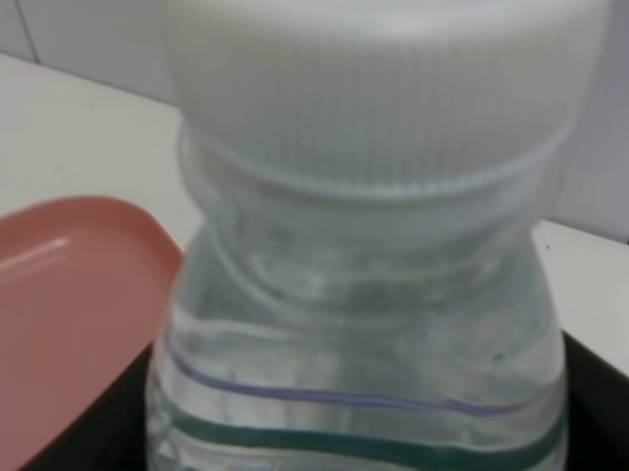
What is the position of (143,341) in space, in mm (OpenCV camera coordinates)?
(-78, 48, 292)

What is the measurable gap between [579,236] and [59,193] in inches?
11.83

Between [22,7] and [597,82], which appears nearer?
[597,82]

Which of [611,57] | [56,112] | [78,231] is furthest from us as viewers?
[56,112]

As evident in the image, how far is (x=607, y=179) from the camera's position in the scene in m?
0.32

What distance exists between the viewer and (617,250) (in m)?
0.34

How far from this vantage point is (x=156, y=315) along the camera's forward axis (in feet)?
1.00

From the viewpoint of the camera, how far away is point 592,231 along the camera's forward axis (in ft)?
1.14

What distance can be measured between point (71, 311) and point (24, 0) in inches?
12.01

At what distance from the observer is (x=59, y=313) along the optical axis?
0.31 meters

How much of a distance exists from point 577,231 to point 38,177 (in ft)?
1.05

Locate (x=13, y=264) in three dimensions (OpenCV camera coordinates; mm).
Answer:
(-157, 15, 334)

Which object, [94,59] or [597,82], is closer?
[597,82]

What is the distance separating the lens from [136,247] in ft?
1.11

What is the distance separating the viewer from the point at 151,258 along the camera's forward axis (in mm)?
332

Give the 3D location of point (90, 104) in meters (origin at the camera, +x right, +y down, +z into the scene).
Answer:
(-0.166, -0.097, 0.475)

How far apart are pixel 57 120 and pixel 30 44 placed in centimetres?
11.7

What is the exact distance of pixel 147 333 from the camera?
29.6 cm

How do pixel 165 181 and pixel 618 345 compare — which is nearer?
pixel 618 345

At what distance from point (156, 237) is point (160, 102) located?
0.17 m

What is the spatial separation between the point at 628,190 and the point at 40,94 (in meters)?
0.41

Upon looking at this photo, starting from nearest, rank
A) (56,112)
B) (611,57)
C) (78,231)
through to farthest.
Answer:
(611,57) → (78,231) → (56,112)

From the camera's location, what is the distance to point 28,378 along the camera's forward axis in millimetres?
277
